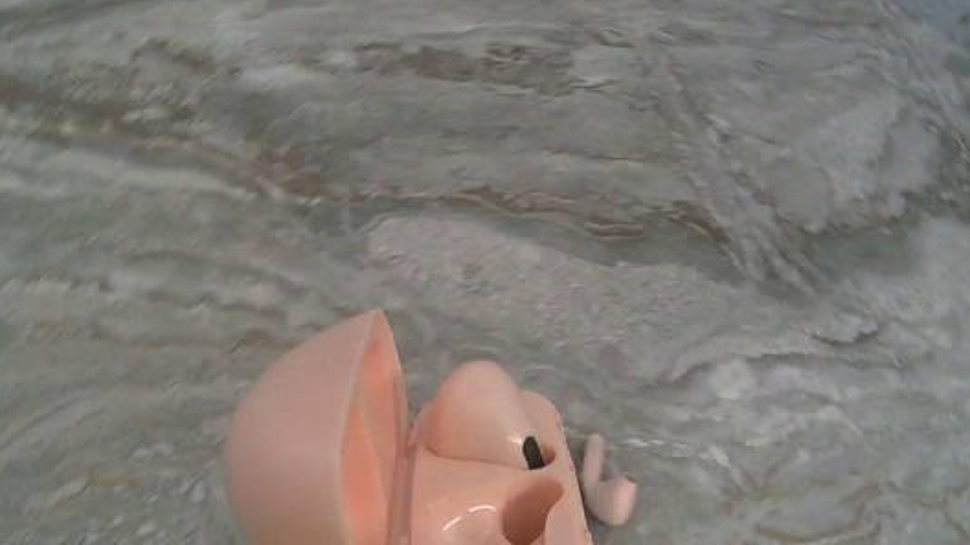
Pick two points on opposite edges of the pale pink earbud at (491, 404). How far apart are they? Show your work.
Real span ≈ 1.3 cm
Edges: (484, 462), (497, 365)
Span in pixels = √((497 - 484)² + (462 - 365)²) = 98 px
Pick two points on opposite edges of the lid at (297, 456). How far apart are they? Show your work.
Real span ≈ 1.9 cm
Edges: (226, 451), (396, 464)
Span in pixels = √((396 - 226)² + (464 - 451)²) = 170 px
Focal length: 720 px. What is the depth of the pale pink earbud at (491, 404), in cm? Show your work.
Distance from the camera = focal length × real span / span in pixels = 720 × 1.3 / 98 = 9.6 cm
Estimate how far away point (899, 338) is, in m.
0.321
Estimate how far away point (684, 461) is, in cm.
24.9
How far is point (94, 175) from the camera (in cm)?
25.5
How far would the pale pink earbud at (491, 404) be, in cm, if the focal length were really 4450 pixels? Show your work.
Distance from the camera = focal length × real span / span in pixels = 4450 × 1.3 / 98 = 59.0 cm
